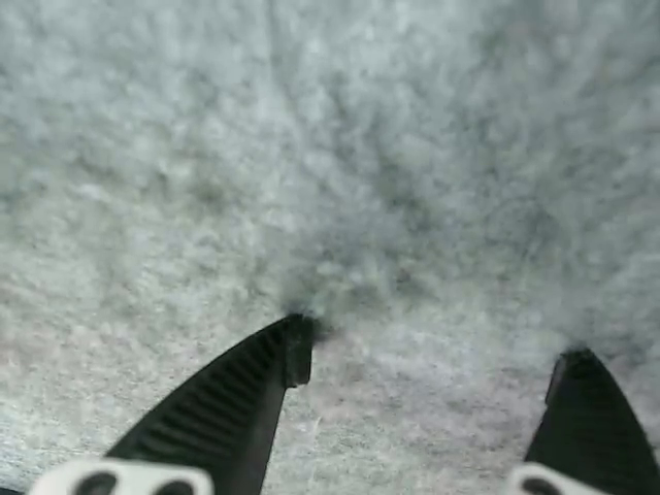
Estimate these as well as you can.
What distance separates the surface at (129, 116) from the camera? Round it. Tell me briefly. From the lens, the surface at (129, 116) is about 8 cm away.
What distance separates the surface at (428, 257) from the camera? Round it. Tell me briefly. From the lens, the surface at (428, 257) is about 9 cm away.
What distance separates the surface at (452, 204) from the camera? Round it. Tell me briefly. From the lens, the surface at (452, 204) is about 8 cm away.
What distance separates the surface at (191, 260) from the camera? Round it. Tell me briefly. From the lens, the surface at (191, 260) is about 10 cm away.
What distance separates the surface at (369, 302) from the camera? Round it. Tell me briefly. From the lens, the surface at (369, 302) is about 10 cm away.
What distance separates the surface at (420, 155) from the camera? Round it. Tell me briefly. From the lens, the surface at (420, 155) is about 7 cm away.
